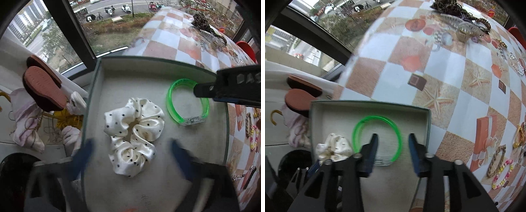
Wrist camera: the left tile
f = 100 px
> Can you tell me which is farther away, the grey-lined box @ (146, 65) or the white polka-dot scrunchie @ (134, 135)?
the grey-lined box
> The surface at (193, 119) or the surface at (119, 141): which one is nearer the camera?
the surface at (119, 141)
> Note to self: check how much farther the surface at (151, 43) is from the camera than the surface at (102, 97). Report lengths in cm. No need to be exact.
about 3cm
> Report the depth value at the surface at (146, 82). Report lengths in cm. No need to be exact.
about 15cm
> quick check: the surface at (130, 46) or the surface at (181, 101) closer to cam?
the surface at (181, 101)
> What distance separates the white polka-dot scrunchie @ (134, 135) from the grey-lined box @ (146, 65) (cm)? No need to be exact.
about 10cm
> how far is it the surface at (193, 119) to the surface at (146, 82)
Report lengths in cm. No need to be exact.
about 9cm
